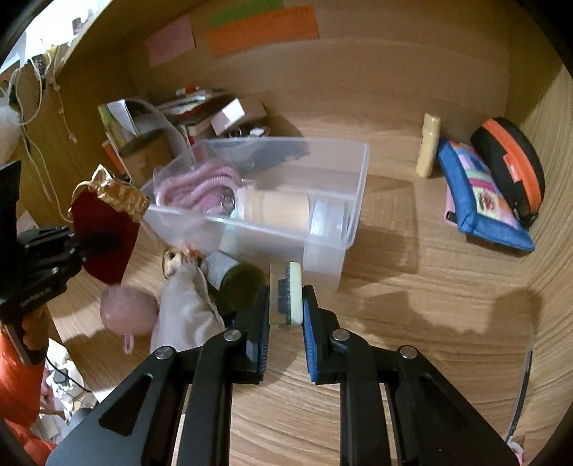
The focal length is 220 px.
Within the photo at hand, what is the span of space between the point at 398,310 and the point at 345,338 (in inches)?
4.96

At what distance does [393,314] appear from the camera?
168mm

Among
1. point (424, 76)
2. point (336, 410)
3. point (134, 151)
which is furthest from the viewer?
point (134, 151)

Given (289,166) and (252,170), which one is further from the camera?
(252,170)

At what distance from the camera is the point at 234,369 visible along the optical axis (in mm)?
65

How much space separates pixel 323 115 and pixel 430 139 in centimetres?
18.4

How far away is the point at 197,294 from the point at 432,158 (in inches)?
13.48

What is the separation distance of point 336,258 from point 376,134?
0.921 feet

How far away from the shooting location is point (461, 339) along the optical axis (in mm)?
133

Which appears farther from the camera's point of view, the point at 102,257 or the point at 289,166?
the point at 289,166

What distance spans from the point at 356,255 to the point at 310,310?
140 millimetres

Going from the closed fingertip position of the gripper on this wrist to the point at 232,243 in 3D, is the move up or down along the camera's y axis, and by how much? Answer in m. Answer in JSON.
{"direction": "up", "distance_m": 0.032}

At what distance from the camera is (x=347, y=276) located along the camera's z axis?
0.204 metres

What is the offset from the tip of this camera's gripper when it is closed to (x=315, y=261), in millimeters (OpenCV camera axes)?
(23, -18, 38)

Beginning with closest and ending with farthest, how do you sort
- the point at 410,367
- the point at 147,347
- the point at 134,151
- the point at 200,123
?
1. the point at 410,367
2. the point at 147,347
3. the point at 134,151
4. the point at 200,123

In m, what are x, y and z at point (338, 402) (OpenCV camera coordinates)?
(0.041, 0.122, 0.127)

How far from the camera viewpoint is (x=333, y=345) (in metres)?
0.075

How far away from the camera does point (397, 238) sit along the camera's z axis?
0.735ft

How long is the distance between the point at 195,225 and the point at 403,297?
206 millimetres

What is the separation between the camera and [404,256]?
20.6 cm

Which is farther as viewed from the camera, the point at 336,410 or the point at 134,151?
the point at 134,151

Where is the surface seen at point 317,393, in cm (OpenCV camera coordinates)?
(2.5, 11.7, 13.5)

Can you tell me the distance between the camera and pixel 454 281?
174 millimetres

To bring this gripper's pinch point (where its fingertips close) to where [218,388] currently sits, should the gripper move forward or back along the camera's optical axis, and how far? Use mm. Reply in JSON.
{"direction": "back", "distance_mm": 78}

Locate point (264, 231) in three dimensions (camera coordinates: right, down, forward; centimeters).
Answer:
(-1.4, -0.5, 15.9)

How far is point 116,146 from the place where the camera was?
0.311m

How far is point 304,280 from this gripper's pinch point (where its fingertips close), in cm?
7.1
